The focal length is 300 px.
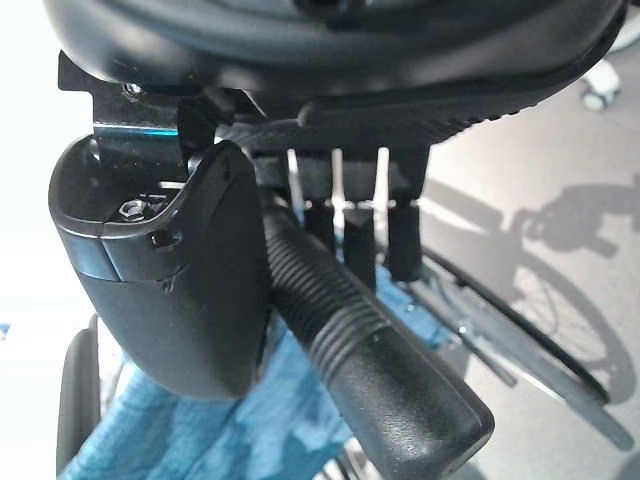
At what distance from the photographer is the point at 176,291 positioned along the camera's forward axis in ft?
0.199

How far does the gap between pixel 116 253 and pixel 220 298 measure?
0.022 metres

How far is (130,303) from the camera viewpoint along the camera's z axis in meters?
0.062

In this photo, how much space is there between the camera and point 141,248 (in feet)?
0.178

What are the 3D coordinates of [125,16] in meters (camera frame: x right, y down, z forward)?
(-0.028, -0.034, 0.044)

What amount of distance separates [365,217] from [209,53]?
9.4 cm

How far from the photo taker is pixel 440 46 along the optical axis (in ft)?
0.164

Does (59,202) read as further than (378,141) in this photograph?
No

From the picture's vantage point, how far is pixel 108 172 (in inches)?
2.37

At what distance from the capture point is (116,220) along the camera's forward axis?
58 mm

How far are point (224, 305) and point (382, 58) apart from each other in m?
0.059

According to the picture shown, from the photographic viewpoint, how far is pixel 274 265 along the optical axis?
100mm

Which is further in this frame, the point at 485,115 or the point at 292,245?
the point at 292,245

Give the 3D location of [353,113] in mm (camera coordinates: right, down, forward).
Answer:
(7, -28, 62)

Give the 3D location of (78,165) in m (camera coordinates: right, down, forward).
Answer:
(-0.047, -0.017, 0.059)

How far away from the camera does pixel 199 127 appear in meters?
0.061

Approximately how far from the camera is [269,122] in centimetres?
7.6

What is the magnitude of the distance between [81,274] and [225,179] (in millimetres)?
34

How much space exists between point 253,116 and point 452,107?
44 mm

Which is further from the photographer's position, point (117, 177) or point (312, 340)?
point (312, 340)
